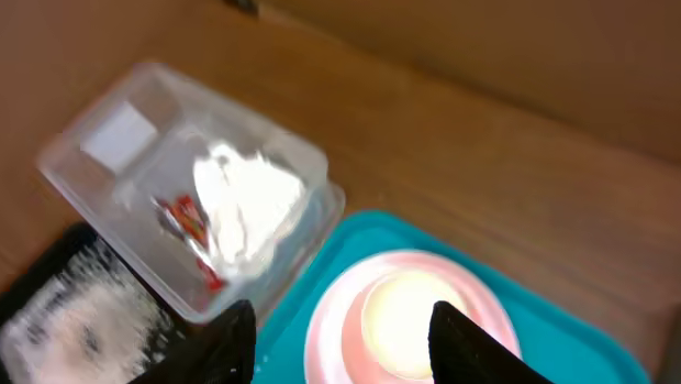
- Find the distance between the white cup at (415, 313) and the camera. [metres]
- ~0.274 metres
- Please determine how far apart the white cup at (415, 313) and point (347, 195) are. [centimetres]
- ~18.6 centimetres
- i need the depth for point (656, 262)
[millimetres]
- ~326 millimetres
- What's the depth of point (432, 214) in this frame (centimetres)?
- ~39.5 centimetres
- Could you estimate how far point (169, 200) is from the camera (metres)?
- ~0.475 metres
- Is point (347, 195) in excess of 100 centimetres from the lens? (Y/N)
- N
